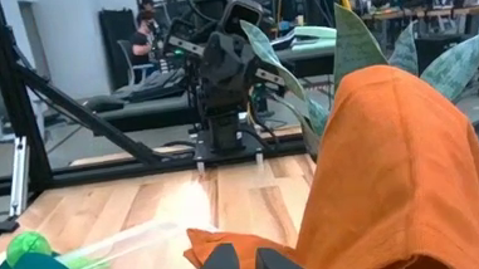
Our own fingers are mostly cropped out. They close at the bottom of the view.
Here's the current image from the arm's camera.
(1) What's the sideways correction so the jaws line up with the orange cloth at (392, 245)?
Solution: 6.4 cm to the right.
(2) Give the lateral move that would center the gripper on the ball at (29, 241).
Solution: 21.3 cm to the left.
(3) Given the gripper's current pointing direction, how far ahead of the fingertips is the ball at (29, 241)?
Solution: 32.4 cm.
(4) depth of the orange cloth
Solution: 16.0 cm.
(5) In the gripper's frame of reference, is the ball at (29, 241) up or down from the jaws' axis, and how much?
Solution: 15.9 cm down.
